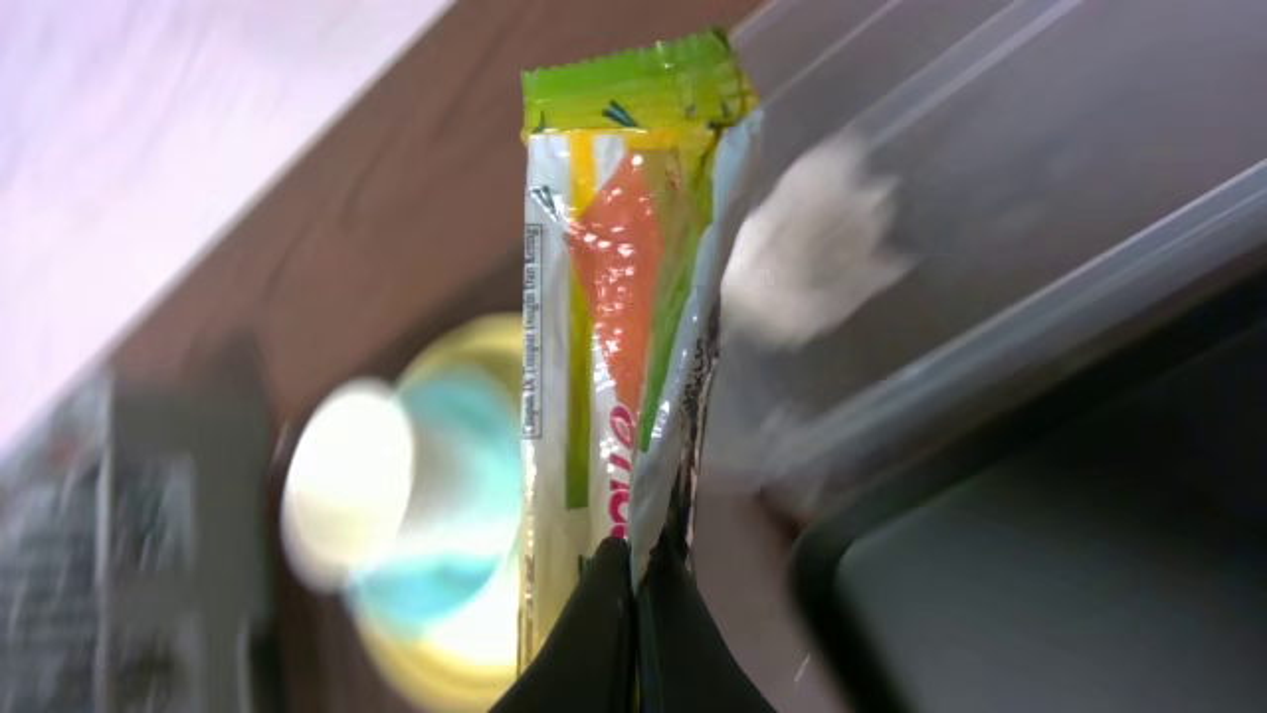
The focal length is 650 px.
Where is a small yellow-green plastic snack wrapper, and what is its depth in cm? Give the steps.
Position in the image: (636, 111)
Opposite edges: (637, 581), (639, 51)
Apparent span = sqrt((639 - 637)^2 + (581 - 51)^2) = 530 px
Actual span ≈ 7.7 cm
Depth = focal length * actual span / apparent span = 650 * 7.7 / 530 = 9.4 cm
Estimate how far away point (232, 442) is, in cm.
43.5
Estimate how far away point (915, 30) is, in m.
0.289
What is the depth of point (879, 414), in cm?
25.7
